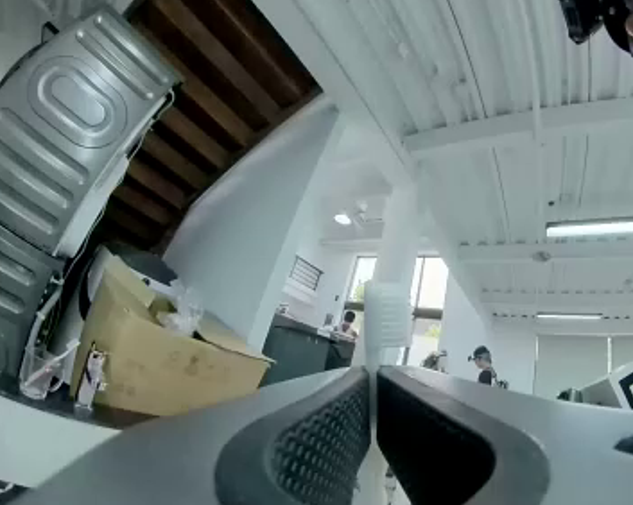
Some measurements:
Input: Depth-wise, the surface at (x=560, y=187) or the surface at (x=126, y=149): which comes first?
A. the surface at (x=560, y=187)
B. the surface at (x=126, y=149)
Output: B
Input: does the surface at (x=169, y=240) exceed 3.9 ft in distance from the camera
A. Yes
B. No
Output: A
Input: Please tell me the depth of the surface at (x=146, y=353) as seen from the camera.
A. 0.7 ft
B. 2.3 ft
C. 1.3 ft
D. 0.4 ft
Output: B
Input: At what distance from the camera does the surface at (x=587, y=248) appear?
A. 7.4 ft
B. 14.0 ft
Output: A
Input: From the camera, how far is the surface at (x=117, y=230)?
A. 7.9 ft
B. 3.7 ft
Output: A
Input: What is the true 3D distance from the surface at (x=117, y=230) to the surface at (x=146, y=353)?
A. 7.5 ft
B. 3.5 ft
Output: A
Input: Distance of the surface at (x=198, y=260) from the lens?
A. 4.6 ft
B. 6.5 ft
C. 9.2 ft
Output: B
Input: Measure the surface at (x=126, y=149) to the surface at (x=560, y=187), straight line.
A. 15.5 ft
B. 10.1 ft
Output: B
